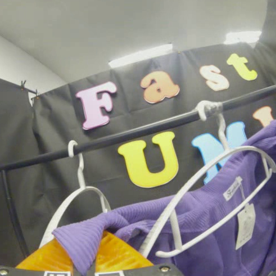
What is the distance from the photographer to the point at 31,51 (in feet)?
6.544

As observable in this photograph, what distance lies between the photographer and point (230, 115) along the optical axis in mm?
920

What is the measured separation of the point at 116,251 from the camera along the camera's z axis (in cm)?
9.5

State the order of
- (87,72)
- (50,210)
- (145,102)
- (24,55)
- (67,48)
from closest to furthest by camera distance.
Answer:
(50,210) → (145,102) → (24,55) → (67,48) → (87,72)

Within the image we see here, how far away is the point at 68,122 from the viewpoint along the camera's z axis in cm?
112.2

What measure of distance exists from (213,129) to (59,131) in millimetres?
962

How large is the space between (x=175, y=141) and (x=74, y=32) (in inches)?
84.61

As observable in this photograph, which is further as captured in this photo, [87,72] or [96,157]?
[87,72]

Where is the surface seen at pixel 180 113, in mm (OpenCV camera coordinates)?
(259, -158, 1054)

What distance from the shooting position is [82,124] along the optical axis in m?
1.111

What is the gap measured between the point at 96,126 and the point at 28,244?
90.5cm

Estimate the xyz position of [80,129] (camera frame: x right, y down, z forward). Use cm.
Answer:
(-36.2, -6.1, 109.7)

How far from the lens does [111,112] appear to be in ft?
3.700

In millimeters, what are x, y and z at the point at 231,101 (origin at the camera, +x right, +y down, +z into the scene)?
(170, -67, 280)

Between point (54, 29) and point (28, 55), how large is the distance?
562 mm

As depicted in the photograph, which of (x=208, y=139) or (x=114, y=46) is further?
(x=114, y=46)

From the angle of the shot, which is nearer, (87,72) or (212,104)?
(212,104)

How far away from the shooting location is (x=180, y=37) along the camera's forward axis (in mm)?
2503

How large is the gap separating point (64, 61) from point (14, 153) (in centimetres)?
228.2

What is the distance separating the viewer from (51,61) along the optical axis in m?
2.394

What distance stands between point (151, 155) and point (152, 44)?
2.446m

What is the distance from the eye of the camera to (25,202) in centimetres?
79.1

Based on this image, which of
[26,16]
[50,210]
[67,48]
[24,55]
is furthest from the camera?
[67,48]
